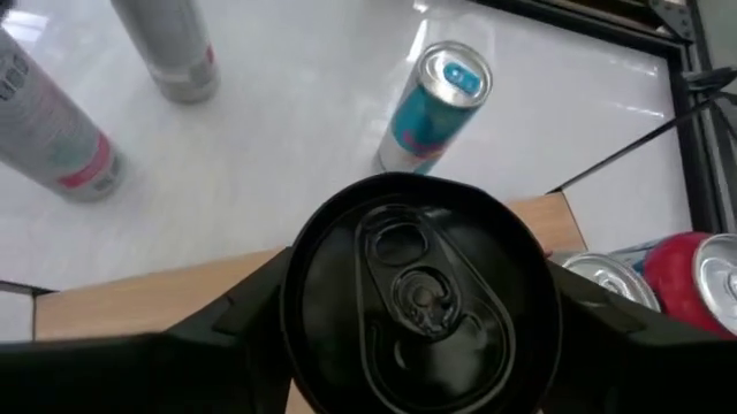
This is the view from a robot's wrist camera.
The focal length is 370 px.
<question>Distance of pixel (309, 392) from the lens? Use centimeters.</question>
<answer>7.0 centimeters</answer>
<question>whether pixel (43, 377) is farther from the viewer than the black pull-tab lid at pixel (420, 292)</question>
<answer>no</answer>
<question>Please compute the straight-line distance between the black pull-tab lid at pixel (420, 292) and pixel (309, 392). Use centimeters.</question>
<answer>2.9 centimeters</answer>
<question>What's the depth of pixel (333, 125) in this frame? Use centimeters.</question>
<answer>36.0 centimeters</answer>
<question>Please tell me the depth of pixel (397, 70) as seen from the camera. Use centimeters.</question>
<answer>39.7 centimeters</answer>
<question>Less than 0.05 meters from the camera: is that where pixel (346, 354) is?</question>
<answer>no</answer>
